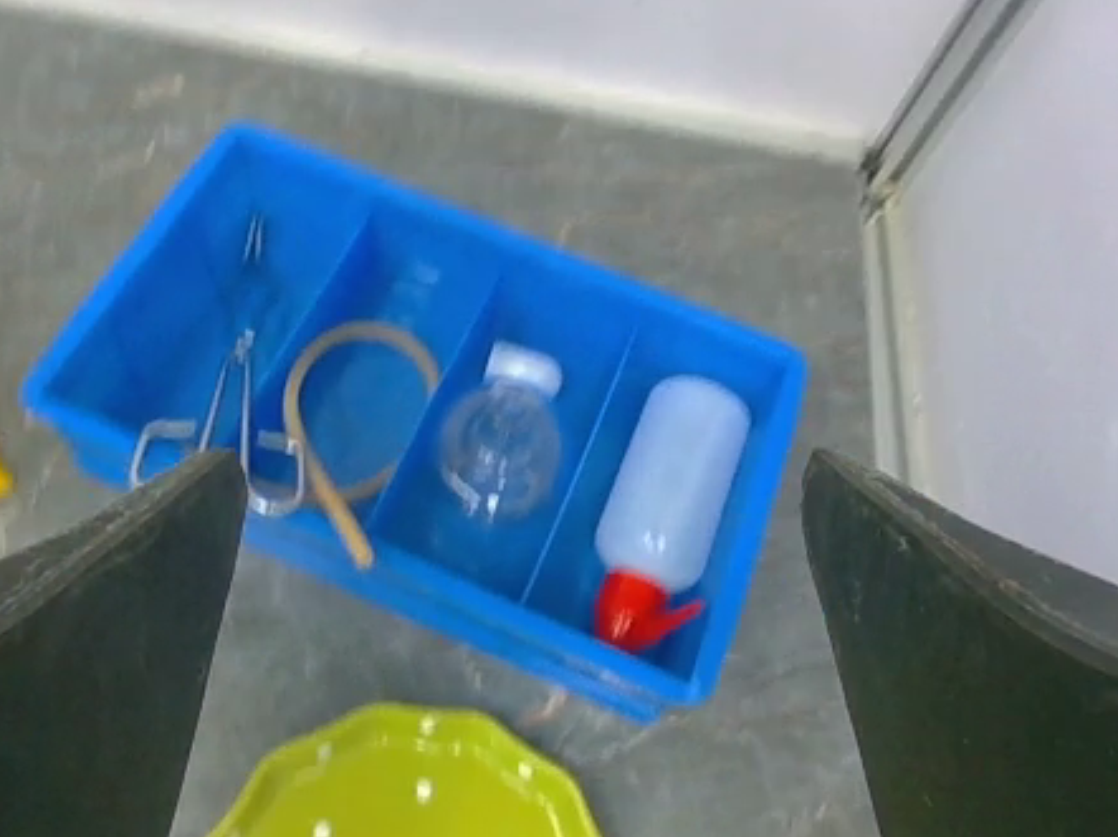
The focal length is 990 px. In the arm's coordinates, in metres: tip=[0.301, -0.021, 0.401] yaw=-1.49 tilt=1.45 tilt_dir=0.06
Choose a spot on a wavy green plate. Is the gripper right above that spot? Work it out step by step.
Wavy green plate: pixel (405, 823)
Where the gripper would land: (430, 816)
Error right in the picture ~ -0.011 m
Error up in the picture ~ -0.002 m
Picture right, in the arm's axes = (cos(yaw), sin(yaw)) = (cos(-1.49), sin(-1.49)) = (0.081, -0.997)
Picture up, in the arm's axes = (-sin(yaw), cos(yaw)) = (0.997, 0.081)
Move = error right * picture right + error up * picture up = -0.011 * (0.081, -0.997) + (-0.002) * (0.997, 0.081) = (-0.003, 0.011) m
Goal = tip + move = (0.301, -0.021) + (-0.003, 0.011) = (0.298, -0.010) m
Length of the move = sqrt((-0.003)**2 + 0.011**2) = 0.011 m
Lined up (within 0.02 m)? 0.011 < 0.02, so yes
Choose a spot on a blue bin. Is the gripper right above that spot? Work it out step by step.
Blue bin: pixel (355, 244)
Where the gripper would land: (430, 816)
Error right in the picture ~ -0.058 m
Error up in the picture ~ 0.286 m
Picture right, in the arm's axes = (cos(yaw), sin(yaw)) = (cos(-1.49), sin(-1.49)) = (0.081, -0.997)
Picture up, in the arm's axes = (-sin(yaw), cos(yaw)) = (0.997, 0.081)
Move = error right * picture right + error up * picture up = -0.058 * (0.081, -0.997) + 0.286 * (0.997, 0.081) = (0.280, 0.081) m
Goal = tip + move = (0.301, -0.021) + (0.280, 0.081) = (0.581, 0.060) m
Length of the move = sqrt(0.280**2 + 0.081**2) = 0.291 m
Lined up (within 0.02 m)? 0.291 >= 0.02, so no
